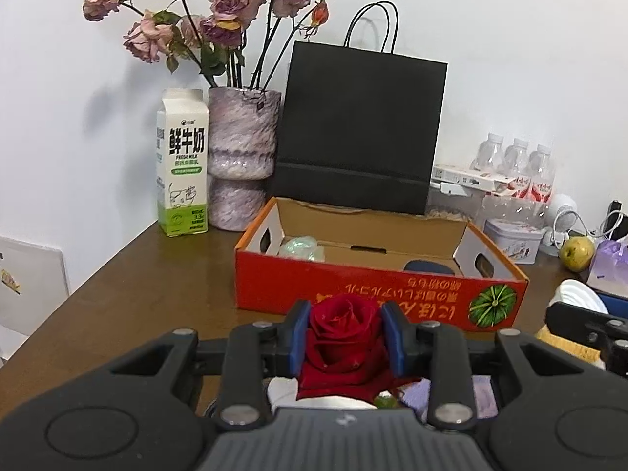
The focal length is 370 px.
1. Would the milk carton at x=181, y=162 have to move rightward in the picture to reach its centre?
yes
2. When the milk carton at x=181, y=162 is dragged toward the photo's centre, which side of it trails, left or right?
left
